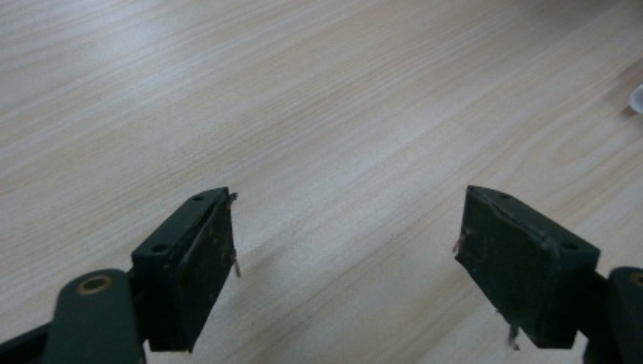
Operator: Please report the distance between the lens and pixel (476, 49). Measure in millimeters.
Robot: 171 mm
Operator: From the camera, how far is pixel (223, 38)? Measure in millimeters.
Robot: 172 mm
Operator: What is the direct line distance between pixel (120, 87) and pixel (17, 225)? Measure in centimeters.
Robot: 7.3 cm
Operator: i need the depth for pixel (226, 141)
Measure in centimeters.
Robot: 14.8 cm
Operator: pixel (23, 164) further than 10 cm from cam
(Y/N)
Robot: Y
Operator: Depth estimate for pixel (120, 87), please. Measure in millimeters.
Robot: 159 mm
